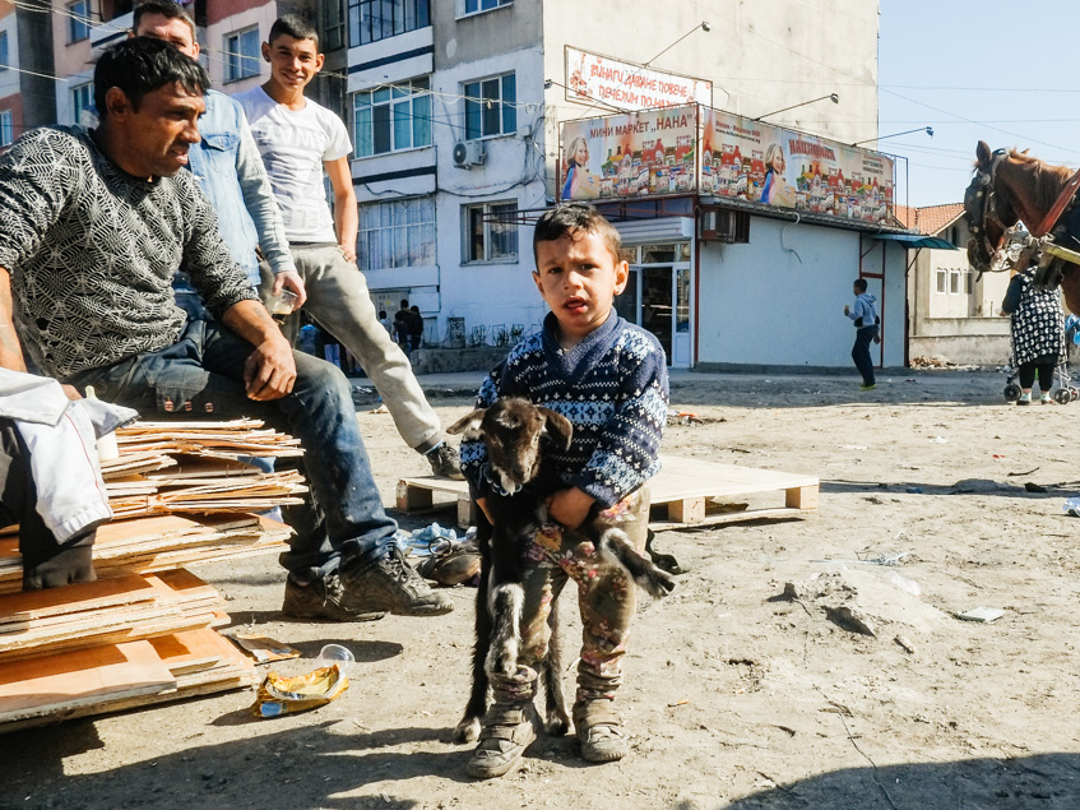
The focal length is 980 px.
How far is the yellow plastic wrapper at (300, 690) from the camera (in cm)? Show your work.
Edges: (256, 696), (349, 684)
Physical size ≈ 27.8 cm
Size in the image = √((349 − 256)² + (696 − 684)²) = 94 px
Distance = focal length × physical size / size in the image = 980 × 27.8 / 94 = 289.8 cm
